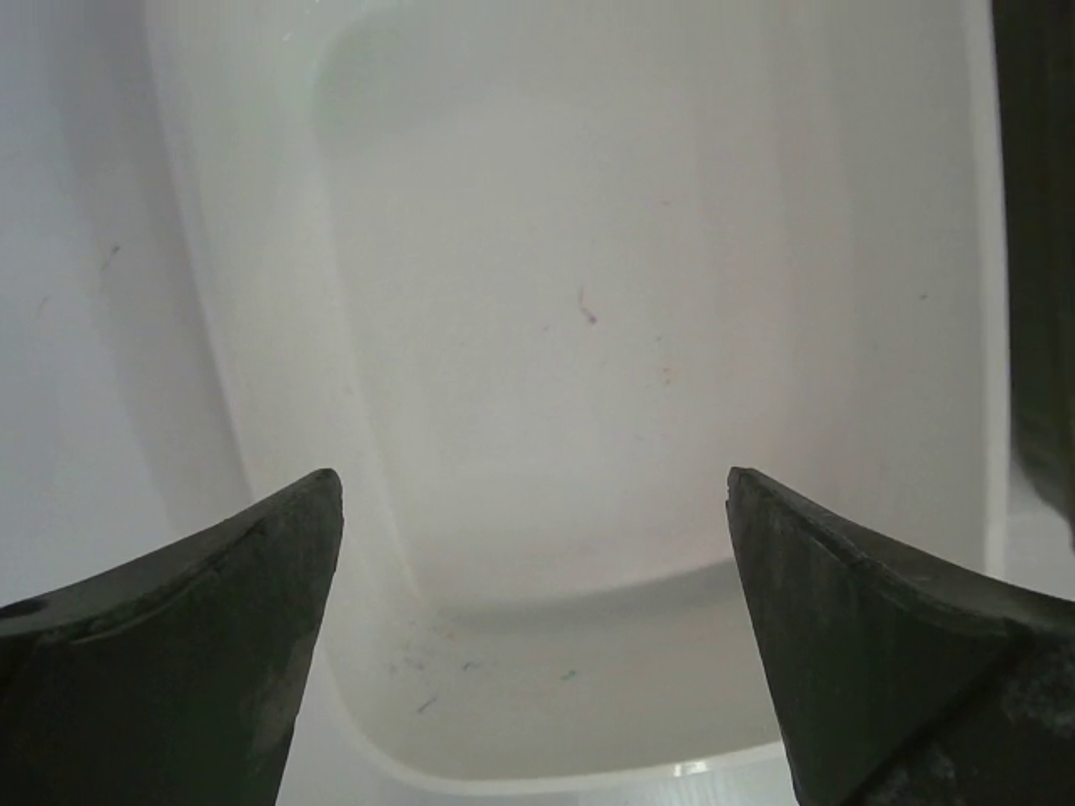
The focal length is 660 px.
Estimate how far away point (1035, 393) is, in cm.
27.4
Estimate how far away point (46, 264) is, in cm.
29.8
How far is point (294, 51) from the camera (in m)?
0.280
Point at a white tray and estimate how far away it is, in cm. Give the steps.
Location: (546, 261)
Endpoints: (227, 399), (1004, 375)
Span in pixels = sqrt((1004 - 227)**2 + (399 - 375)**2) = 777 px
Actual span ~ 32.9 cm
Distance = focal length * actual span / span in pixels = 660 * 32.9 / 777 = 27.9 cm
